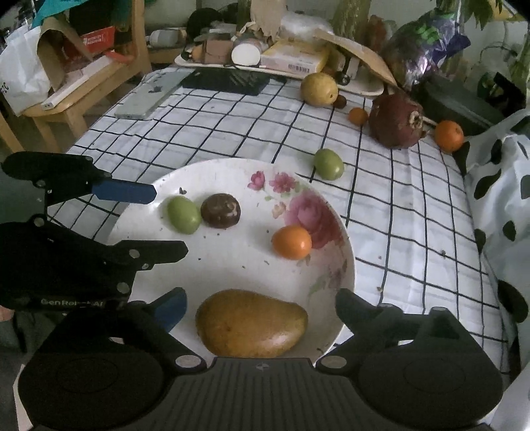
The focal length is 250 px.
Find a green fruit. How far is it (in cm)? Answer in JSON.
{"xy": [184, 215], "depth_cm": 19.8}
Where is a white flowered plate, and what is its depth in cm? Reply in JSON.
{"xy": [231, 271], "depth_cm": 19.7}
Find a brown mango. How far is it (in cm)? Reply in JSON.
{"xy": [250, 323], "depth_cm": 14.2}
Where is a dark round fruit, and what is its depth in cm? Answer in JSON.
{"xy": [221, 210], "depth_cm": 20.4}
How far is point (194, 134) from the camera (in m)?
0.29
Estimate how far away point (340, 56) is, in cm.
36.4
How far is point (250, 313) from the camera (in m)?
0.14
